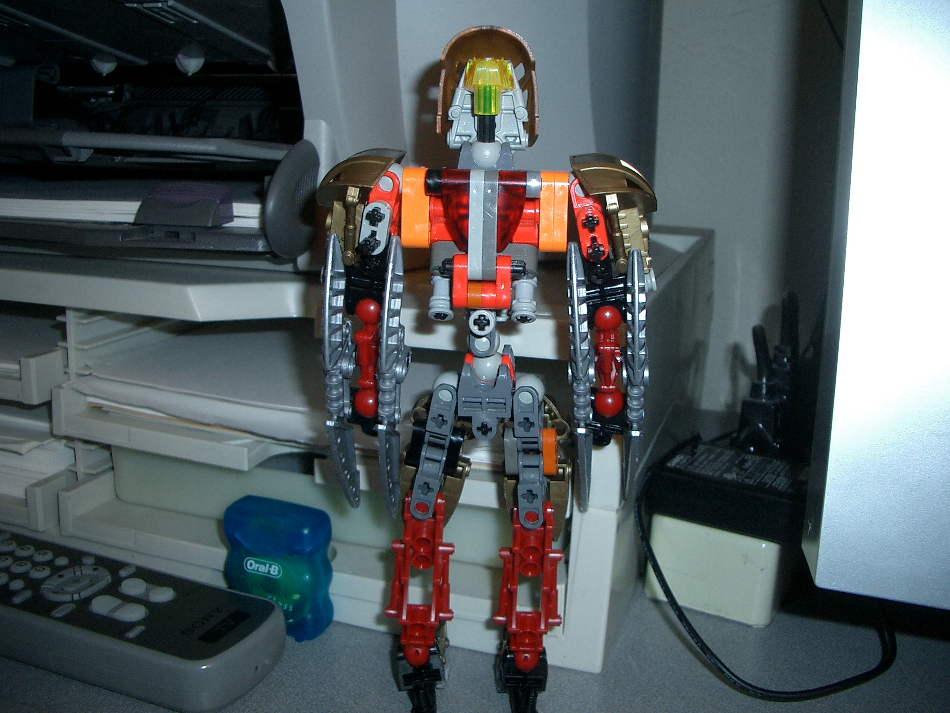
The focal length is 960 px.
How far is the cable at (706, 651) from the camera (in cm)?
38.2
